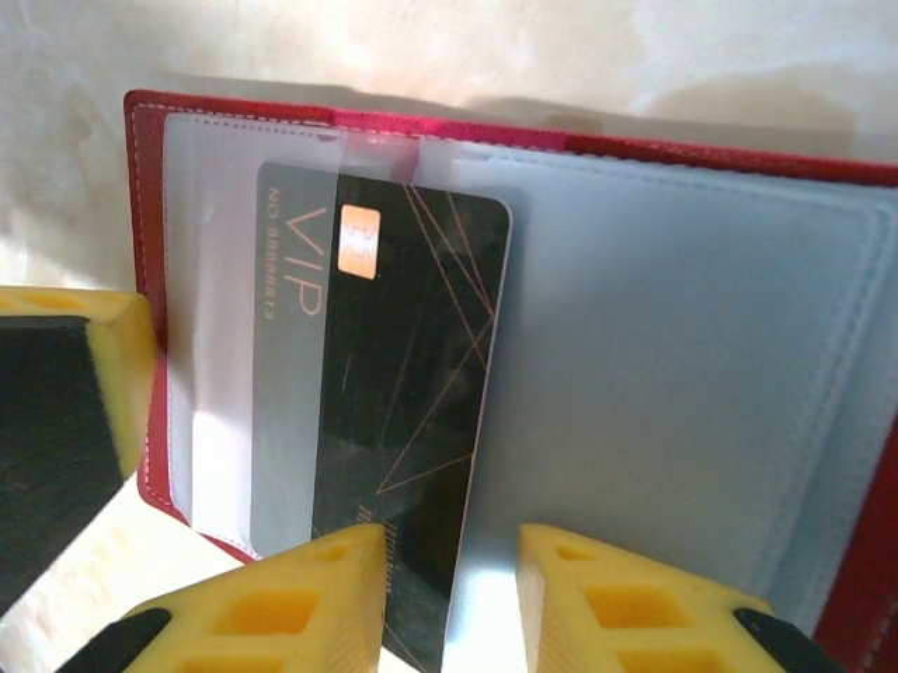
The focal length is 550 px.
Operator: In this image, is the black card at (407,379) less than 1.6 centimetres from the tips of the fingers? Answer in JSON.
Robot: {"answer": false}
